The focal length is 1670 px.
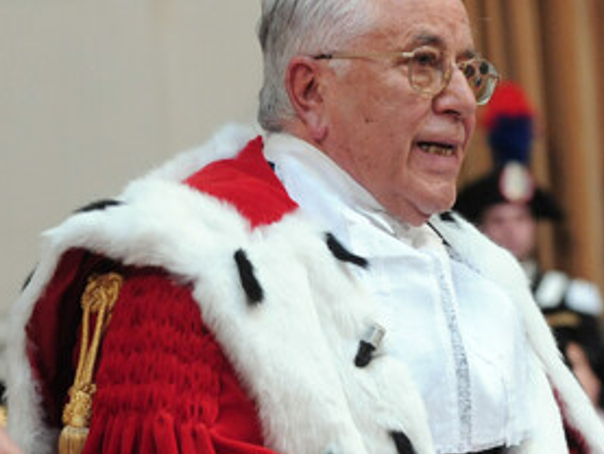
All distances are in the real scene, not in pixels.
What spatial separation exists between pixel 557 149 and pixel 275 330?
176 inches

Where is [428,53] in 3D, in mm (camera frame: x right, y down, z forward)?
(182, -250, 2442)

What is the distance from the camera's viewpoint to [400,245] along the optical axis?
238 cm

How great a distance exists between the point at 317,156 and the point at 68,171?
137 inches

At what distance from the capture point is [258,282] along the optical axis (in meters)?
2.13

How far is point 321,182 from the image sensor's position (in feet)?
7.88

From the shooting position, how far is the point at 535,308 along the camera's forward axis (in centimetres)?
257

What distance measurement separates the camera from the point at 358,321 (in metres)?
2.19

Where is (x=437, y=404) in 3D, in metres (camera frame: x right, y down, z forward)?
(0.19, 0.24, 2.29)

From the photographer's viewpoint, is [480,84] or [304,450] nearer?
[304,450]

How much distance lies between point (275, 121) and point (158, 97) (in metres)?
3.45

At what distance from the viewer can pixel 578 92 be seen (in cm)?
646

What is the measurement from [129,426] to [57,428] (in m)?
0.30

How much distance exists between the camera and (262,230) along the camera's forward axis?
7.27ft

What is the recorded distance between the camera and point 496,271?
2.57 m

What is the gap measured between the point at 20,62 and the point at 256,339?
3976 mm

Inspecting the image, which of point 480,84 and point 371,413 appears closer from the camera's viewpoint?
point 371,413

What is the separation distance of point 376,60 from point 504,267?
401mm

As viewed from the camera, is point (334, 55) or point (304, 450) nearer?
point (304, 450)

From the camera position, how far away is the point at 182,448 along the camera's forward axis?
78.8 inches

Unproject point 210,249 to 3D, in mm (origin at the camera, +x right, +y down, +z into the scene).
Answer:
(-117, 29, 2139)
